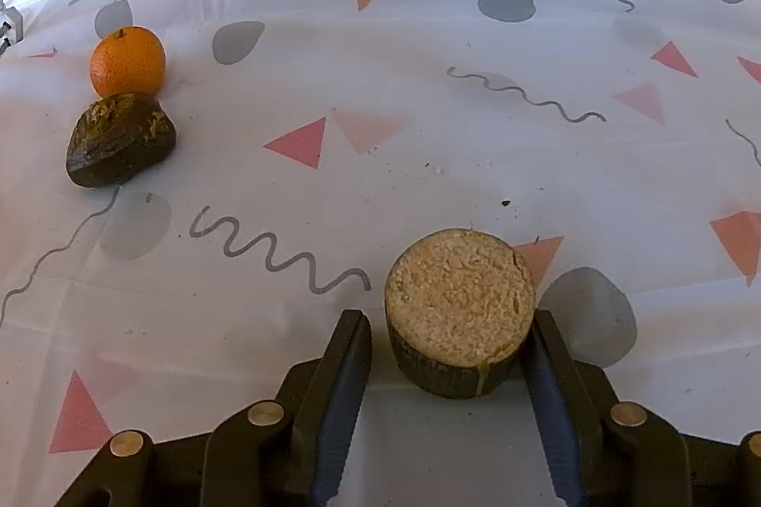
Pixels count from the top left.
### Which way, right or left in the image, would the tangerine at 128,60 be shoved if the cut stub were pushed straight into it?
left

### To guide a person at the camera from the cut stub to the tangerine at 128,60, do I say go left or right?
left

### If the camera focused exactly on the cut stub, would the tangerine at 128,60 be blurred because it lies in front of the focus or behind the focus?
behind the focus

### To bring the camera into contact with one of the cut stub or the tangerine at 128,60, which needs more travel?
the tangerine

